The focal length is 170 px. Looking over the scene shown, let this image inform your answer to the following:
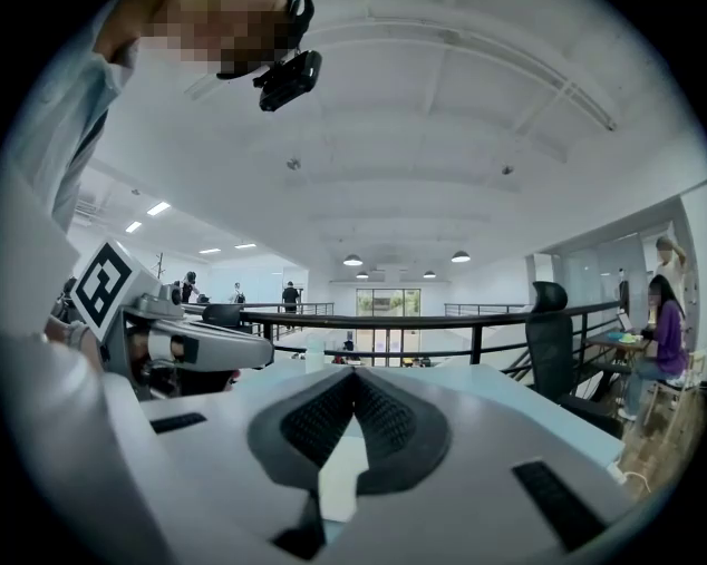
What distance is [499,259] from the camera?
369.5 cm

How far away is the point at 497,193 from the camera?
2.88 metres

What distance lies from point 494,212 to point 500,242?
838mm

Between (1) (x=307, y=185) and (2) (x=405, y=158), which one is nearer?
(2) (x=405, y=158)

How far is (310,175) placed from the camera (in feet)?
9.85

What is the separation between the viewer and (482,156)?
2.14m

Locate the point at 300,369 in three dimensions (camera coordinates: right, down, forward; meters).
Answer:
(-0.271, 0.442, 0.780)

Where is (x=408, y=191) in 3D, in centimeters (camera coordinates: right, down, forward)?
(122.4, -204.9, 338.1)

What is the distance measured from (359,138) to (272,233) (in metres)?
2.49

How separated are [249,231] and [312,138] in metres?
1.91

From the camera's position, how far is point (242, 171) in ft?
7.27

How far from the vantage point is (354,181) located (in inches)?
125.74

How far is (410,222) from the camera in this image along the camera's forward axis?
4512mm

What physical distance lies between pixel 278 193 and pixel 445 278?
6365 mm

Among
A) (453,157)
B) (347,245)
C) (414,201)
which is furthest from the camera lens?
(347,245)

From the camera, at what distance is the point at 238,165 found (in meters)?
2.09

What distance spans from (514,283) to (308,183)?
5.36 metres

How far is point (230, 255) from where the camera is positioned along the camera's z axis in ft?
16.59

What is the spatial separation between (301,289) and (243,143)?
13.361 ft

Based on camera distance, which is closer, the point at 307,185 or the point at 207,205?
the point at 207,205

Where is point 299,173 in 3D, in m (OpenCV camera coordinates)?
(-1.075, -2.157, 2.909)

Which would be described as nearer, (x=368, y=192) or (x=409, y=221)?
(x=368, y=192)

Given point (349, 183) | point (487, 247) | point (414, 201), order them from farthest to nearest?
point (487, 247) > point (414, 201) > point (349, 183)
